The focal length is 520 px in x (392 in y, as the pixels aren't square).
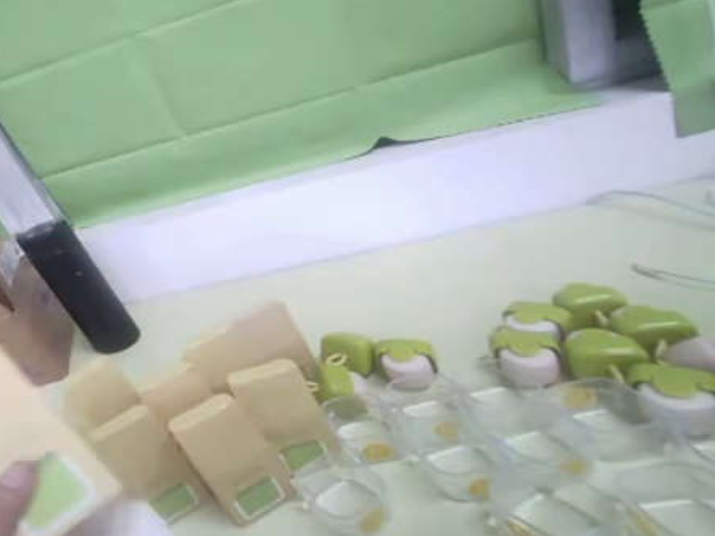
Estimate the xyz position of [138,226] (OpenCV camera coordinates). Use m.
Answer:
(-0.266, -0.065, 0.629)

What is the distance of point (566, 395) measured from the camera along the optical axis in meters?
0.476

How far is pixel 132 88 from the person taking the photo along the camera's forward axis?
0.604m

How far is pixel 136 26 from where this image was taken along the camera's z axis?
54.9 centimetres

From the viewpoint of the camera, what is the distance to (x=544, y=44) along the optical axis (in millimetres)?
746

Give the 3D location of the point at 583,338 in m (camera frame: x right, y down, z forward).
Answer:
(0.150, 0.064, 0.504)

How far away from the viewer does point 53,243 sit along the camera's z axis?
0.501 meters

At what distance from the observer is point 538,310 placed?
0.538 meters

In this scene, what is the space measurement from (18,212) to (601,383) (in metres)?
0.653

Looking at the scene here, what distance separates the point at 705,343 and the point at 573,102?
0.458m

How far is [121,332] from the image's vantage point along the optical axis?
23.78 inches

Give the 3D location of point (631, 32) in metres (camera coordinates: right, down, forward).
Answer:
(0.295, -0.365, 0.735)

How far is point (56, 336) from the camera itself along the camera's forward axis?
587 mm

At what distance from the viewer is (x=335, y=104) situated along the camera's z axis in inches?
28.45
